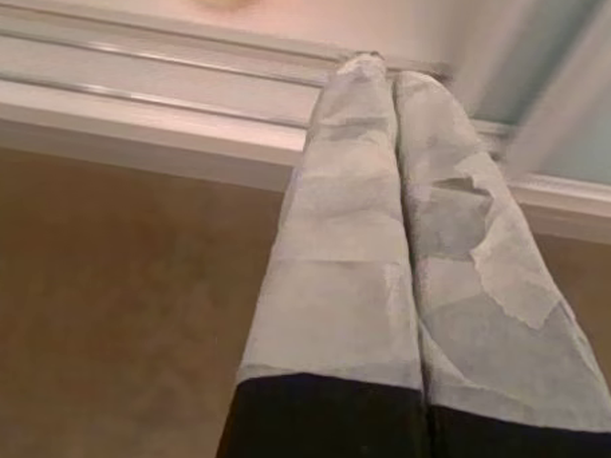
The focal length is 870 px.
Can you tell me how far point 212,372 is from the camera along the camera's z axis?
737 millimetres

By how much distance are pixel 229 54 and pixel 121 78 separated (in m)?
0.10

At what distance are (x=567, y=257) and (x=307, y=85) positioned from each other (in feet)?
0.96

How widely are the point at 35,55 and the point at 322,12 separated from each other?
256mm

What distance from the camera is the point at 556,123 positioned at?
2.067ft

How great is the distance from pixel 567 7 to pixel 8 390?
52.4cm

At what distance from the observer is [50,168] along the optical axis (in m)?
0.78

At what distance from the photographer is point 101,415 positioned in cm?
71.8

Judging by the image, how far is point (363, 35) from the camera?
0.76 metres

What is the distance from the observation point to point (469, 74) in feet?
2.18

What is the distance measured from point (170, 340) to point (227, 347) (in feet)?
0.16

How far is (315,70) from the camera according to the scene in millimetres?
749

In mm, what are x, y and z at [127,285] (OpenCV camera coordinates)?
(-154, 48, 755)

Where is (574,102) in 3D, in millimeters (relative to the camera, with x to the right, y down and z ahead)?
(189, -89, 596)

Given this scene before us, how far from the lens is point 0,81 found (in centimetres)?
72.8

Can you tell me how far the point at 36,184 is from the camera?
2.545 feet

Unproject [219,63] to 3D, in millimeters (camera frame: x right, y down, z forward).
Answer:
(-76, -147, 752)
